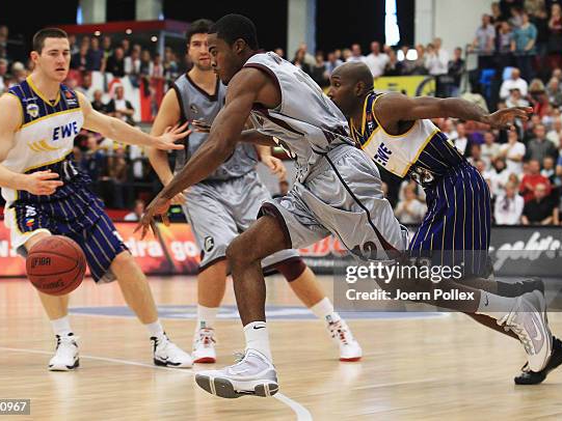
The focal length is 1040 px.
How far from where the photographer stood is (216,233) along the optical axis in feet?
23.4

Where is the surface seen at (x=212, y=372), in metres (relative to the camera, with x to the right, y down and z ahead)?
(-0.33, 0.78, 5.01)

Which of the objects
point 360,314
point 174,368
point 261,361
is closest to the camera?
point 261,361

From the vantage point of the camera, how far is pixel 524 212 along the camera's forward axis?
16940mm

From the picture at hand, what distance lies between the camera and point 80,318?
10.00 m

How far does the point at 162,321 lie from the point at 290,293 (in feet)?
13.9

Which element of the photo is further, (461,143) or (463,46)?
(463,46)

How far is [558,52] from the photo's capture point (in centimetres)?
2021

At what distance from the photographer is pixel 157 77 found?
903 inches

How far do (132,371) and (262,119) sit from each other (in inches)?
75.1

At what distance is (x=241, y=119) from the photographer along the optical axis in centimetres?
507

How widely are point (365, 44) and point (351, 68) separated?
2465 cm

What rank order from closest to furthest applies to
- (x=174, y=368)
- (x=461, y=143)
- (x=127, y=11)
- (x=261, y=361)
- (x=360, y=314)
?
(x=261, y=361) → (x=174, y=368) → (x=360, y=314) → (x=461, y=143) → (x=127, y=11)

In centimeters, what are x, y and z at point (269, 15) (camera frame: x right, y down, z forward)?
(-34, -580, 3075)

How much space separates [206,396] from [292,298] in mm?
7686

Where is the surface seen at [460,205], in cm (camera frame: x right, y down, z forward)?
(99, -3, 570)

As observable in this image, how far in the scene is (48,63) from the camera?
21.9ft

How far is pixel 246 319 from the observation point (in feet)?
17.0

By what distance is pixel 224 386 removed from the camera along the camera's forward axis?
492cm

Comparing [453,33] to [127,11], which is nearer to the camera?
[453,33]

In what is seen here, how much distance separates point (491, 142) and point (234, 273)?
14.0m

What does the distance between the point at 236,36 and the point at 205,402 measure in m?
1.89

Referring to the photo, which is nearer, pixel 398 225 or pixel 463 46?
pixel 398 225
